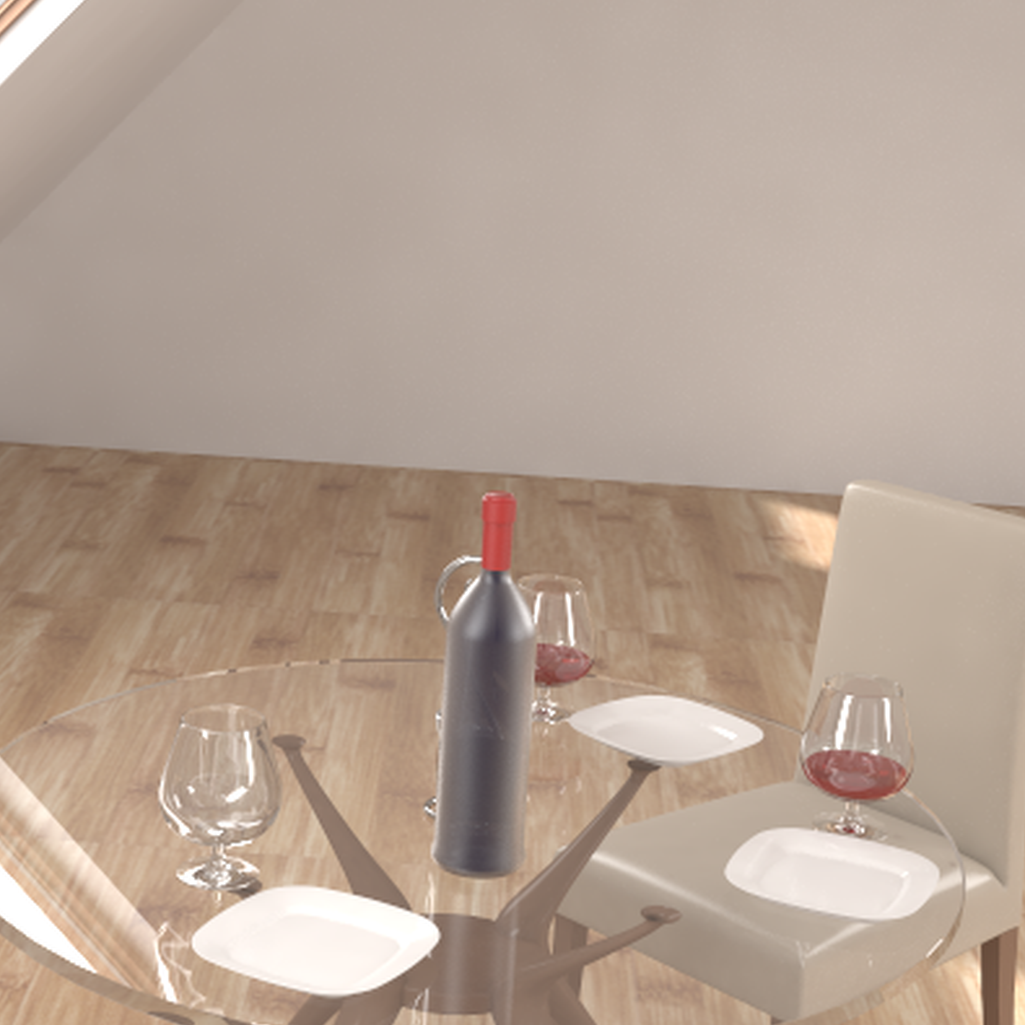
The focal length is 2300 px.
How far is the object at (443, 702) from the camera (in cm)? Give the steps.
Edges: (471, 555), (425, 814)
Real span ≈ 31.5 cm
Apparent span = √((471 - 425)² + (814 - 555)²) = 263 px
Depth = focal length · real span / apparent span = 2300 · 31.5 / 263 = 275.5 cm
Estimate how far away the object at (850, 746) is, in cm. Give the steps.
Edges: (858, 675), (859, 837)
Real span ≈ 19.6 cm
Apparent span = √((859 - 858)² + (837 - 675)²) = 162 px
Depth = focal length · real span / apparent span = 2300 · 19.6 / 162 = 278.3 cm
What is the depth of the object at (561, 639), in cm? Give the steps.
Edges: (547, 575), (562, 719)
Real span ≈ 19.8 cm
Apparent span = √((562 - 547)² + (719 - 575)²) = 145 px
Depth = focal length · real span / apparent span = 2300 · 19.8 / 145 = 314.1 cm
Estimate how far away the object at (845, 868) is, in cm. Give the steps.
Edges: (733, 855), (933, 892)
Real span ≈ 23.2 cm
Apparent span = √((933 - 733)² + (892 - 855)²) = 203 px
Depth = focal length · real span / apparent span = 2300 · 23.2 / 203 = 262.9 cm
